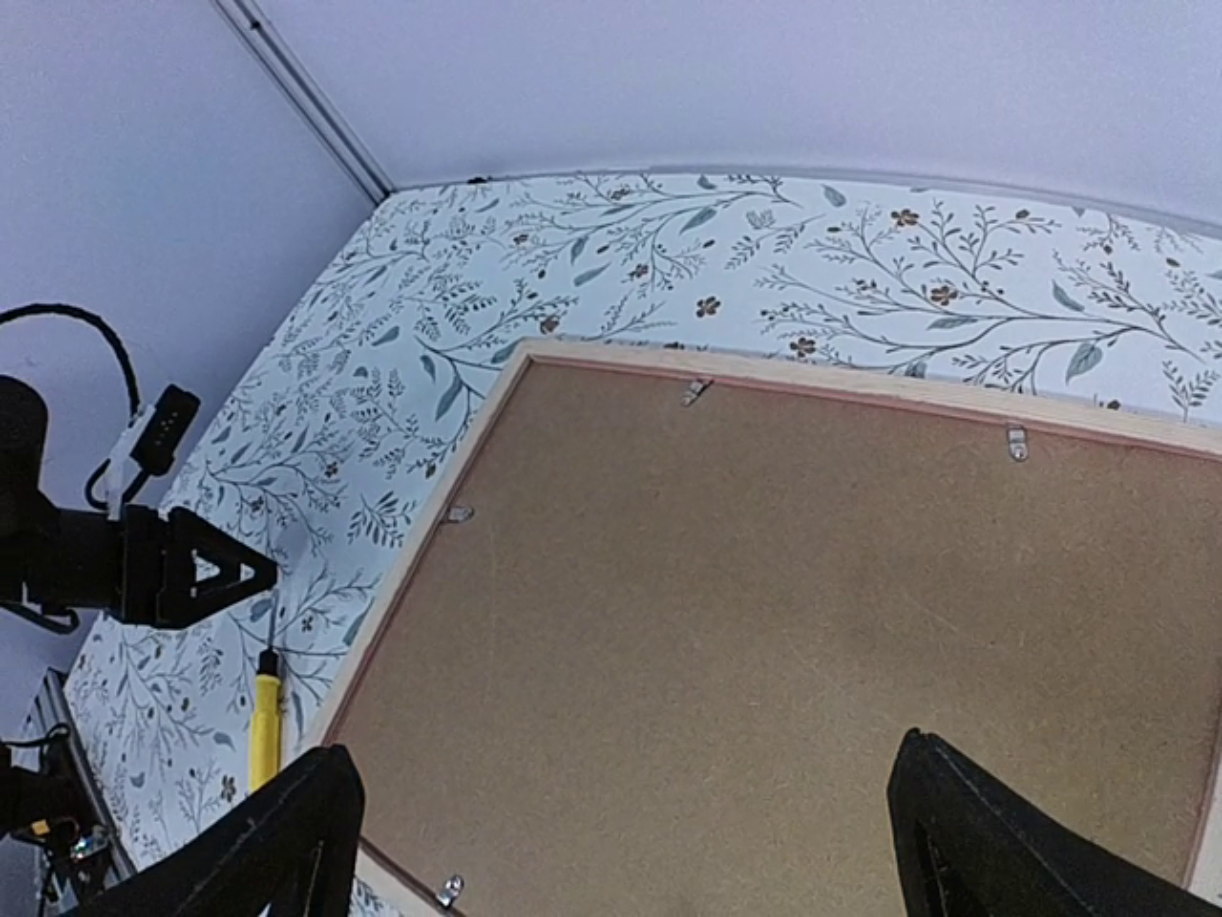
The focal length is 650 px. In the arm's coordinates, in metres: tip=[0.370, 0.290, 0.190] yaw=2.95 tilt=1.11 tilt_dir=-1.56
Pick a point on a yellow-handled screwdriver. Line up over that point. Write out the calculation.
Yellow-handled screwdriver: at (264, 725)
Going straight down, the gripper lands at: (789, 822)
Error right in the picture ≈ -0.313 m
Error up in the picture ≈ 0.058 m
Picture right, in the arm's axes = (cos(yaw), sin(yaw)) = (cos(2.95), sin(2.95)) = (-0.982, 0.190)
Picture up, in the arm's axes = (-sin(yaw), cos(yaw)) = (-0.190, -0.982)
Move = error right × picture right + error up × picture up = -0.313 × (-0.982, 0.190) + 0.058 × (-0.190, -0.982) = (0.296, -0.116) m
Goal = tip + move = (0.370, 0.290) + (0.296, -0.116) = (0.666, 0.174) m
Length of the move = √(0.296² + (-0.116)²) = 0.318 m
Lined up before the move (within 0.02 m)? 0.318 ≥ 0.02, so no
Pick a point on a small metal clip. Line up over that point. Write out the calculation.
Small metal clip: at (451, 889)
Going straight down, the gripper lands at: (789, 822)
Error right in the picture ≈ -0.158 m
Error up in the picture ≈ -0.027 m
Picture right, in the arm's axes = (cos(yaw), sin(yaw)) = (cos(2.95), sin(2.95)) = (-0.982, 0.190)
Picture up, in the arm's axes = (-sin(yaw), cos(yaw)) = (-0.190, -0.982)
Move = error right × picture right + error up × picture up = -0.158 × (-0.982, 0.190) + (-0.027) × (-0.190, -0.982) = (0.160, -0.004) m
Goal = tip + move = (0.370, 0.290) + (0.160, -0.004) = (0.530, 0.286) m
Length of the move = √(0.160² + (-0.004)²) = 0.160 m
Lined up before the move (within 0.02 m)? 0.160 ≥ 0.02, so no
